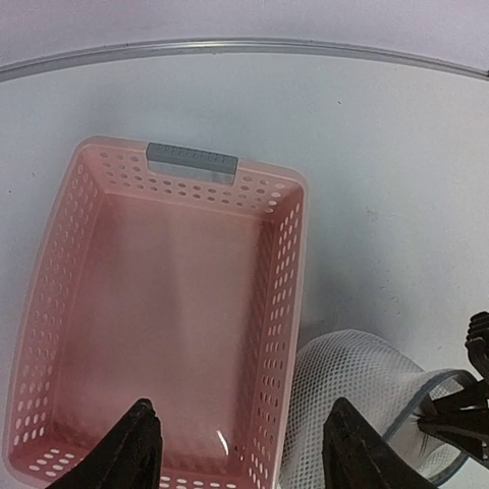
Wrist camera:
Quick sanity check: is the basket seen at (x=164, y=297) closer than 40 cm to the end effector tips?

yes

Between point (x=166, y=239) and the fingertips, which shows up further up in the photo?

point (x=166, y=239)

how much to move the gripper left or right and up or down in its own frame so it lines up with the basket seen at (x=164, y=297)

7.8 cm to the left, 10.2 cm down

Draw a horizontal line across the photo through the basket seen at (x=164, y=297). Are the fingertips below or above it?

below

